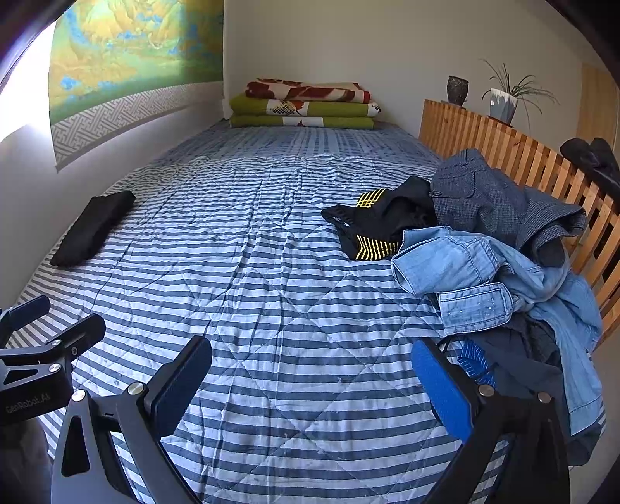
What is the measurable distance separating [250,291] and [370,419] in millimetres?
234

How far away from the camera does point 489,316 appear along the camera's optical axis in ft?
0.695

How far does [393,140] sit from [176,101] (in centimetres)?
120.1

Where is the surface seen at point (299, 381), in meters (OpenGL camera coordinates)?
(-0.011, -0.125, -0.241)

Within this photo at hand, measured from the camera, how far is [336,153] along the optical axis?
2.723ft

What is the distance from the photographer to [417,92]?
4.455 ft

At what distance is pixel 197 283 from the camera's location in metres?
0.348

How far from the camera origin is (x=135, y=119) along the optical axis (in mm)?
630

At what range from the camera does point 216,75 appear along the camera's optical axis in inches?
48.74

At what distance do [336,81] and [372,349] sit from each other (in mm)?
1891

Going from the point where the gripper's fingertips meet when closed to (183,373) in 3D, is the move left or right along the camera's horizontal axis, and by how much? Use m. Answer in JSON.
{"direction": "left", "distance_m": 0.059}

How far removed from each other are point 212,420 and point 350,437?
0.145 metres

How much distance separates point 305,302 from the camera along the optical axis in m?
0.321

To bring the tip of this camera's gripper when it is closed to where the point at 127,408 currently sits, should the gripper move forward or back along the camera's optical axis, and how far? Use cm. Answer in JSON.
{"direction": "back", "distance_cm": 7.2}

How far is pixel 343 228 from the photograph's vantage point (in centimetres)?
40.9

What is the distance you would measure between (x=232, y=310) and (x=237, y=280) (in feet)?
0.193

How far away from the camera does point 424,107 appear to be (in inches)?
42.84

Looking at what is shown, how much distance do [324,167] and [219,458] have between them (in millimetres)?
747

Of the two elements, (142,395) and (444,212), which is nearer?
(142,395)

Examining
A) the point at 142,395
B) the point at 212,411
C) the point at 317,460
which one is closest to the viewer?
the point at 142,395

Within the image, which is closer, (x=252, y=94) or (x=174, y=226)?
(x=174, y=226)

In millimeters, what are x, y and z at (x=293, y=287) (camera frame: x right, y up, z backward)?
(-22, -28, -341)

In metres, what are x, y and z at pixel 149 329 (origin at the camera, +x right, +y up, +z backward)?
(-0.233, -0.090, -0.282)

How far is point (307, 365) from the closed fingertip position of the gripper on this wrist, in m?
0.147

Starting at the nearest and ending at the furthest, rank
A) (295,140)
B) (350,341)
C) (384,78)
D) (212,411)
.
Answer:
(212,411), (350,341), (295,140), (384,78)

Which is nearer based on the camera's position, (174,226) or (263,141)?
(174,226)

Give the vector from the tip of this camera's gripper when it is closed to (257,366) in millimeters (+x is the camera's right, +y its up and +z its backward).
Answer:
(-61, -77, -123)
